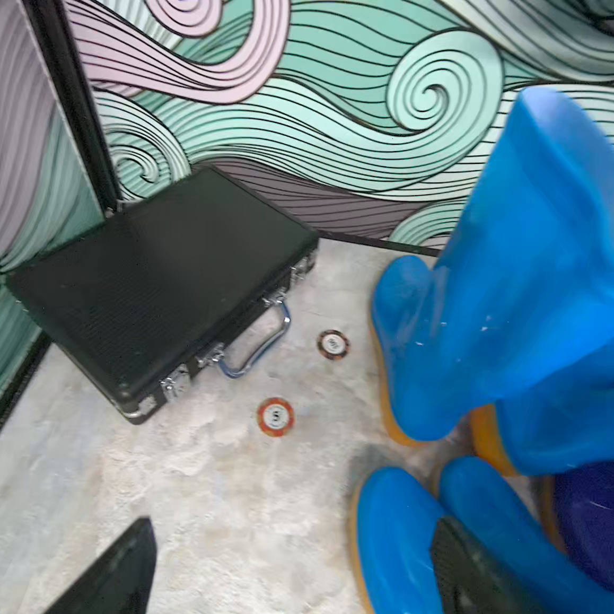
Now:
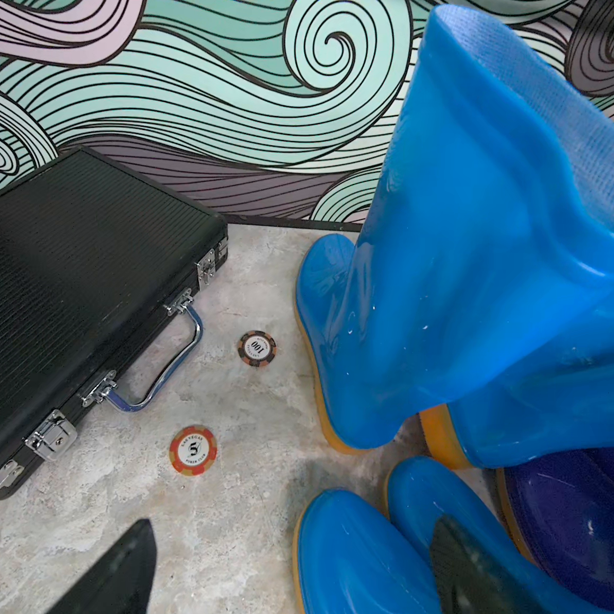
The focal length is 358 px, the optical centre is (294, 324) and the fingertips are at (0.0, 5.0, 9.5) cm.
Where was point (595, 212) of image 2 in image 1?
out of view
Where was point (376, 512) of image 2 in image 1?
[426, 492]
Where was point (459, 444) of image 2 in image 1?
[508, 450]
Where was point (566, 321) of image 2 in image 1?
[596, 337]
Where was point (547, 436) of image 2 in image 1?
[580, 447]
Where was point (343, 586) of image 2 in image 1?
[393, 546]
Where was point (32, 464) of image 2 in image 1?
[160, 403]
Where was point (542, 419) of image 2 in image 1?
[576, 430]
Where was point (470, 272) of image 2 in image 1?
[527, 294]
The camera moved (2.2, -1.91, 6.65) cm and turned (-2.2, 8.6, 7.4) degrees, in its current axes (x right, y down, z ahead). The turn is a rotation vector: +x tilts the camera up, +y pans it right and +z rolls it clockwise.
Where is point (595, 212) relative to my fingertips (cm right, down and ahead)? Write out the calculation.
In image 1: out of view, so can't triangulate
Estimated depth: about 12.4 cm
Right of the camera: about 10.5 cm
Down from the camera: about -3.7 cm
Offset = (right, down, depth) - fingertips = (10.5, -3.7, 12.4) - (0.0, 5.0, 9.5) = (10.5, -8.7, 2.9) cm
If I closed now, would that point be between the fingertips? no
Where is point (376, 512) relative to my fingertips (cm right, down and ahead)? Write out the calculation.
In image 1: (426, 492)
Lens distortion: small
Without the rotation = (426, 492) rotated by (2.2, -8.6, -7.4) degrees = (384, 455)
Shift in y = 455 - 512 = -57 px
Pixels from centre = 455 - 324 = 131 px
Depth = (focal length * move down - pixels from centre * move ahead) / shift = (358 * (-1.91) - 131 * 6.65) / (-57) = (-683.78 - 871.15) / (-57) = -1554.93 / (-57) = 27.3 cm
Right of the camera: about 6.3 cm
Down from the camera: about 13.5 cm
Offset = (right, down, depth) - fingertips = (6.3, 13.5, 27.3) - (0.0, 5.0, 9.5) = (6.3, 8.5, 17.8) cm
If I closed now, would that point be between the fingertips? no
